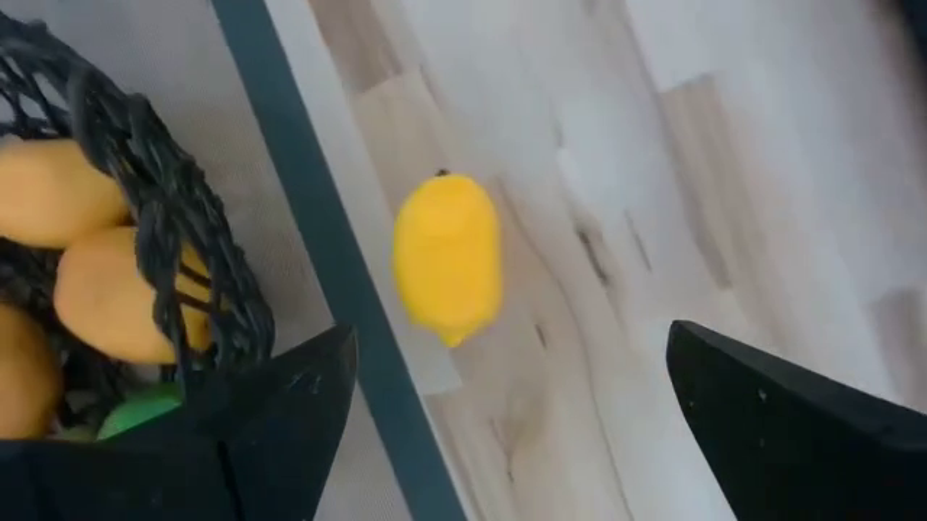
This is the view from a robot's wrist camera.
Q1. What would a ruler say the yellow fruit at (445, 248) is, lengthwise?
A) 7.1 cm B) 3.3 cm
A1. A) 7.1 cm

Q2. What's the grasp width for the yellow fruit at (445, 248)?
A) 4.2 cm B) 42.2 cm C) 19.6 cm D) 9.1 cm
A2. A) 4.2 cm

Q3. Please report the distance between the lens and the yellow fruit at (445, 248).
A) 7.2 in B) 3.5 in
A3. A) 7.2 in

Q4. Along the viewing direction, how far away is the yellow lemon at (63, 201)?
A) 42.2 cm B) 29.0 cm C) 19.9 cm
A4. C) 19.9 cm

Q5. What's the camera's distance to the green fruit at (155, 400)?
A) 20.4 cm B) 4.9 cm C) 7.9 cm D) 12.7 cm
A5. A) 20.4 cm

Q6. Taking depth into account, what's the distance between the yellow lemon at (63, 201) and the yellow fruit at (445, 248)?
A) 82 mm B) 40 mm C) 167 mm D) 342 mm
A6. C) 167 mm

